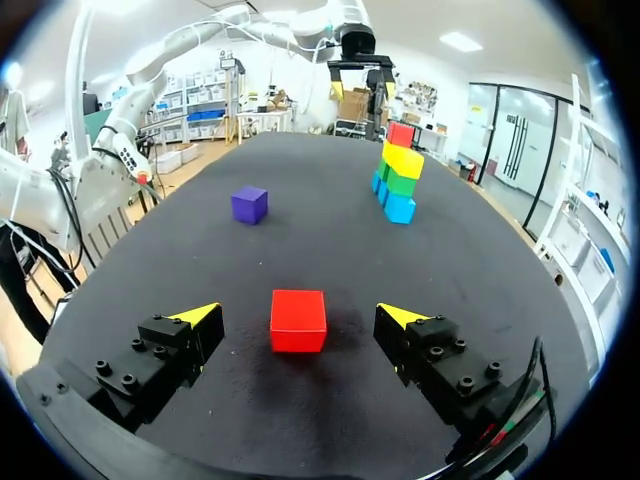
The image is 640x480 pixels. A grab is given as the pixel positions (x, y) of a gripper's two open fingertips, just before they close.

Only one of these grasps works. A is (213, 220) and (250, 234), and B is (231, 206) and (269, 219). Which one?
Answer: B

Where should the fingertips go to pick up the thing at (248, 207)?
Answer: [[223, 214], [278, 207]]

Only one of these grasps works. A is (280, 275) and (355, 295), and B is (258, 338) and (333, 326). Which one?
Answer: B

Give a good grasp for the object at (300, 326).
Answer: [[257, 328], [335, 330]]

